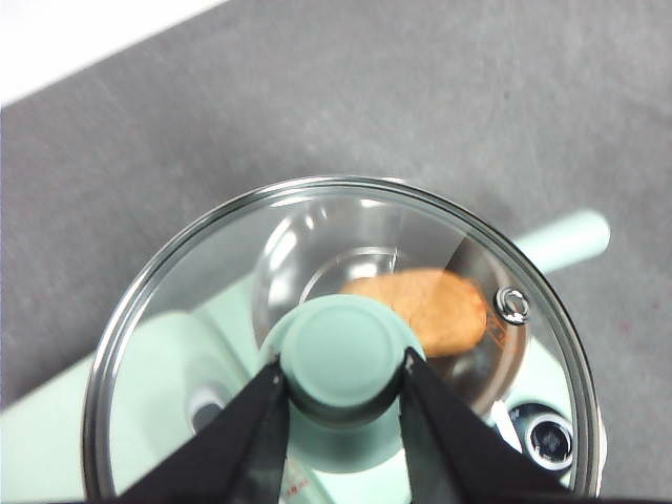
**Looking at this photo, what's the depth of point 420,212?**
about 178 millimetres

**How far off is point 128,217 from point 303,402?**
about 380 millimetres

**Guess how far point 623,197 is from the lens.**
about 462 millimetres

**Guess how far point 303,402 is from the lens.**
about 107 millimetres

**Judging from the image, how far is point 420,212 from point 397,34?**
about 421 millimetres

